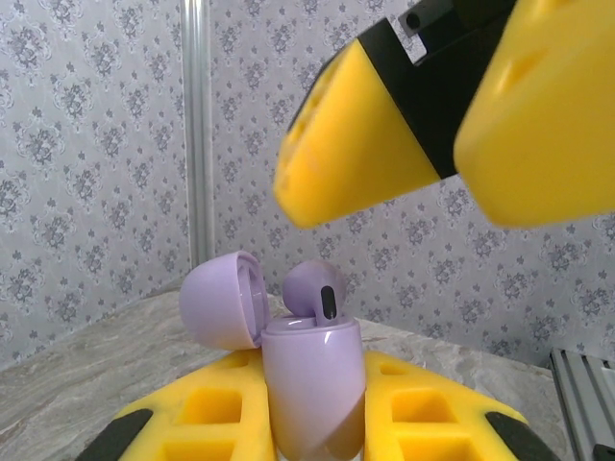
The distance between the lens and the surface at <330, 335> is 6.8 centimetres.
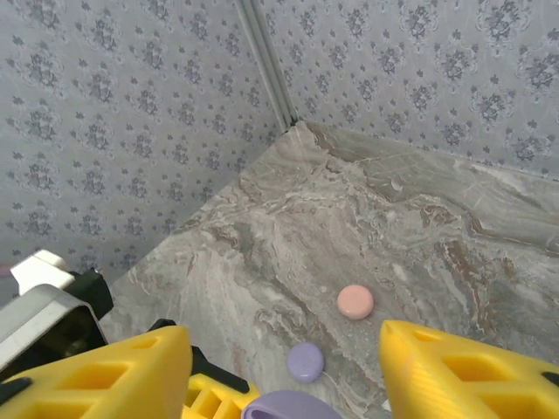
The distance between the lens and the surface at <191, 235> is 69.9 centimetres.
